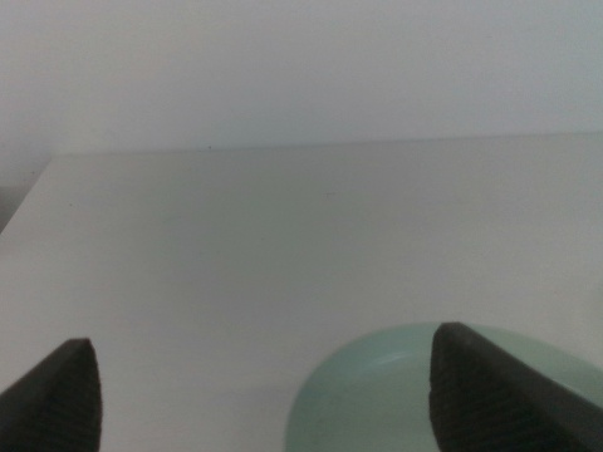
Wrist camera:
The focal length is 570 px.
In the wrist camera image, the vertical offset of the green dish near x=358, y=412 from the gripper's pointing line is 131 mm down.
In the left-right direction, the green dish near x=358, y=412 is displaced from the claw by 54 mm to the right.
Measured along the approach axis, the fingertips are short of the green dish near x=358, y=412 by 150 mm.
